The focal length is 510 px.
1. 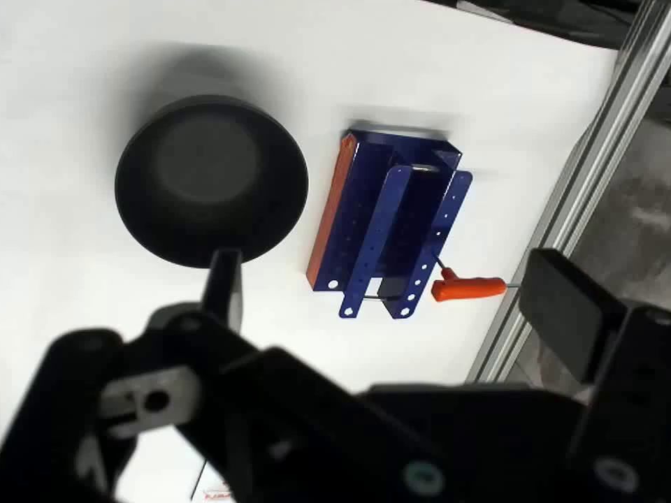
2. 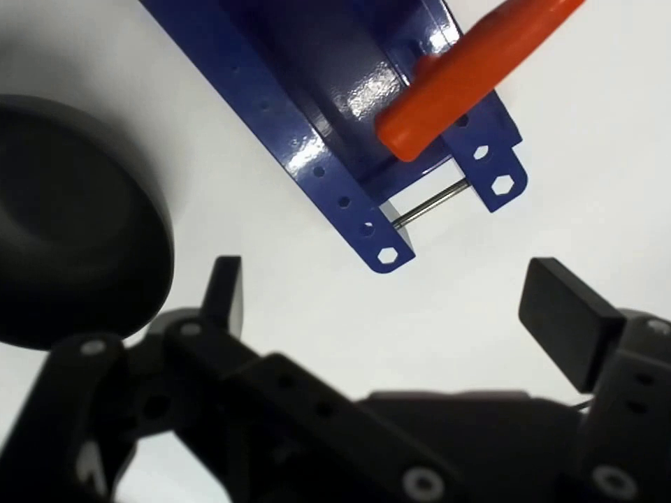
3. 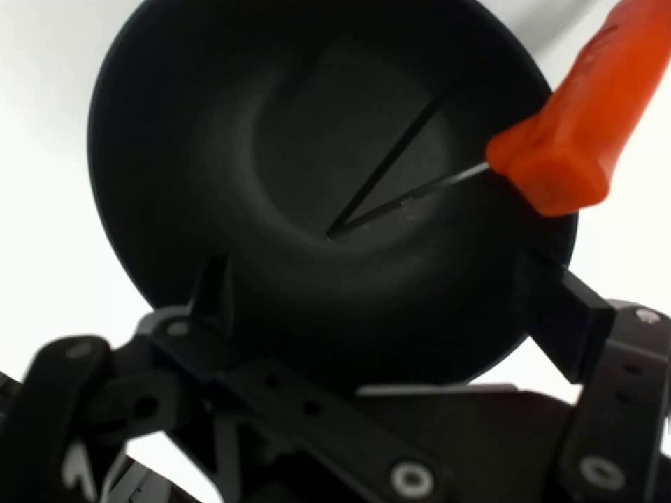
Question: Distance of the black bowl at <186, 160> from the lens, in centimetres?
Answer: 26.3 centimetres.

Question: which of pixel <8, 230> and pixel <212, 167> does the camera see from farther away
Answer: Pixel <8, 230>.

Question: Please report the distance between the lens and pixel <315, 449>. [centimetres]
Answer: 7.6 centimetres.

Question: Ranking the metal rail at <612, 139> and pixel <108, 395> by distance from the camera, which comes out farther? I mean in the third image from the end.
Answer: The metal rail at <612, 139>.

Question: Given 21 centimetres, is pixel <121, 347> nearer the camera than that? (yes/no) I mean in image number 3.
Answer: Yes.

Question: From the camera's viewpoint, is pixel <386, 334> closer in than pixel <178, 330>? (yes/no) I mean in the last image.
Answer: No.

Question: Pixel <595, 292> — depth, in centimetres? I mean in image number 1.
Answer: 13.6 centimetres.

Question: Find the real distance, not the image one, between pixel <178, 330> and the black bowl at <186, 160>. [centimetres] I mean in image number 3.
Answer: 17.1 centimetres.

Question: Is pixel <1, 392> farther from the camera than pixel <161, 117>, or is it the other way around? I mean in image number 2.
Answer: Pixel <1, 392>.

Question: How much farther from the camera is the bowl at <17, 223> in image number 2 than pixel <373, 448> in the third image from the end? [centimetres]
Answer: 31.7 centimetres.

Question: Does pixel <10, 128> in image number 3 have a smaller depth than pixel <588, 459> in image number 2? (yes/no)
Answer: No.

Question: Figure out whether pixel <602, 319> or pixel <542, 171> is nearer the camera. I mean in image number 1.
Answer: Pixel <602, 319>.

